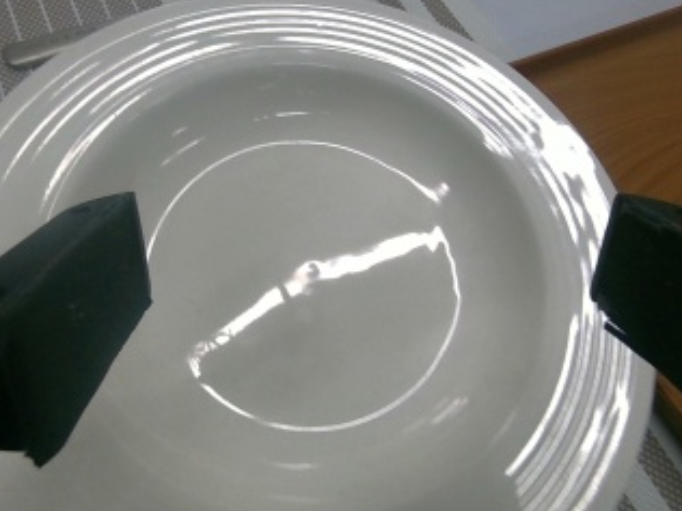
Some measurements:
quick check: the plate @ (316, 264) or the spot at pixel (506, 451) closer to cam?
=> the spot at pixel (506, 451)
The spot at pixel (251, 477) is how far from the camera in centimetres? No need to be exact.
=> 13 centimeters
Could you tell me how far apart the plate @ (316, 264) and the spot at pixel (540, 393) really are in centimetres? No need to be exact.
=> 8 centimeters
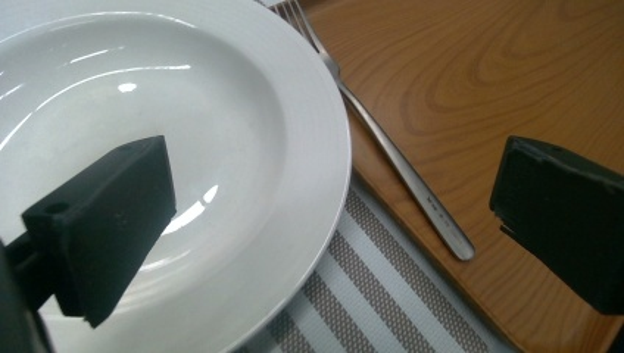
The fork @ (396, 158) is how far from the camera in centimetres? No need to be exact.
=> 19 centimeters
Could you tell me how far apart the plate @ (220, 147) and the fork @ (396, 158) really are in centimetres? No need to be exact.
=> 10 centimeters
